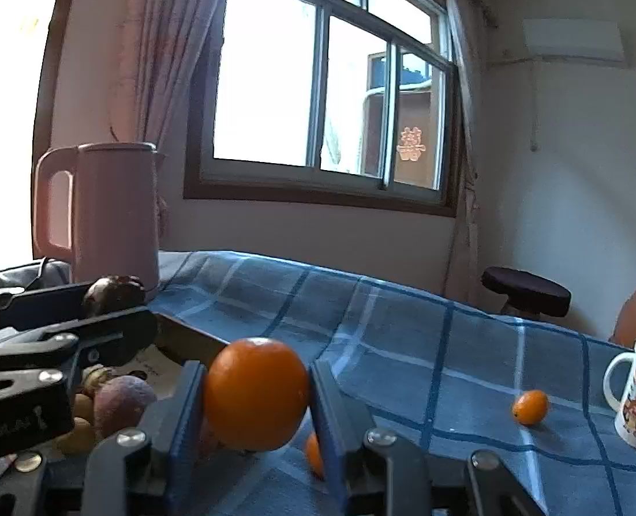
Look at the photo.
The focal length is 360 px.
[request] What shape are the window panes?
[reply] The window panes are rectangular.
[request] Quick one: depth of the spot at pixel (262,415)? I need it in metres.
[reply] That's 0.096 m.
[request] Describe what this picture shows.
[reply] A dark gripper holds an orange fruit above a blue plaid cloth, with a pink kettle, a box of food and another small orange fruit nearby, in a room with a window and curtains.
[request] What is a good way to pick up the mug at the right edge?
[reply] Grip it by its handle and keep it upright in case there is something in it.
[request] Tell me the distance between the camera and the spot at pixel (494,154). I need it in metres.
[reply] Approximately 2.371 m.
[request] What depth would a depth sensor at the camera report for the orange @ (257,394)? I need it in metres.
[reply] Its depth is about 0.098 m.
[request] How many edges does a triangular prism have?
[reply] A triangular prism has nine edges.
